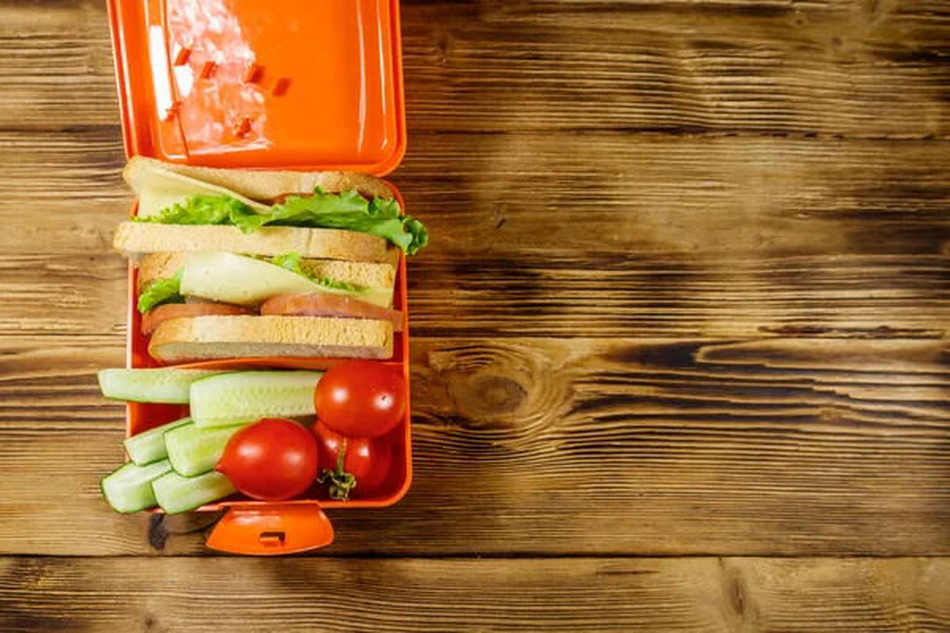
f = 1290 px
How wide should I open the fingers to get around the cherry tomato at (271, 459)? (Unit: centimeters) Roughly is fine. roughly 3 cm
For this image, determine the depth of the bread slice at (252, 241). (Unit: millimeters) roughly 561 mm
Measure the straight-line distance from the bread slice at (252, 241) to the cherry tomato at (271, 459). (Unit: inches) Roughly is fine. roughly 4 in
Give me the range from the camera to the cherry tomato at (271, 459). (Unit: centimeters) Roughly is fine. roughly 54 cm
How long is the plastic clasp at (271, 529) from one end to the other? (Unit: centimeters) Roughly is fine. roughly 5 cm
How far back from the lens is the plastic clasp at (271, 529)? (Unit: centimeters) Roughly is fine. roughly 55 cm
